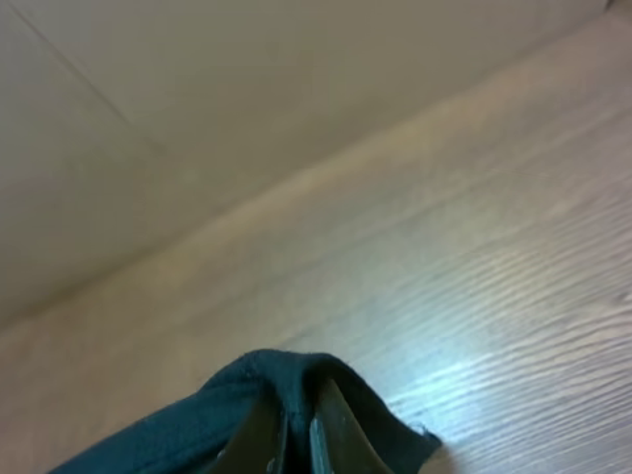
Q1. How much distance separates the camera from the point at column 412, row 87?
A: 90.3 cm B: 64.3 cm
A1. B

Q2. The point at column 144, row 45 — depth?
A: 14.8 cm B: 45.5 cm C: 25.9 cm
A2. B

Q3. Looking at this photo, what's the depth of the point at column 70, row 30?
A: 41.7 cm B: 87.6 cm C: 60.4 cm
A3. A

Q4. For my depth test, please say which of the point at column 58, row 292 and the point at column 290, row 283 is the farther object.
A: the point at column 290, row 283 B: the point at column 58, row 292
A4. B

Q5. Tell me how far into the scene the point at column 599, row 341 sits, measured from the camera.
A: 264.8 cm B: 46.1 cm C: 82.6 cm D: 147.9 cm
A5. B

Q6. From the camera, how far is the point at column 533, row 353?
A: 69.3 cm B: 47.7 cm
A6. B

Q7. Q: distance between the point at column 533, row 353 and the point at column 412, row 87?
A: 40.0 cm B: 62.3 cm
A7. A

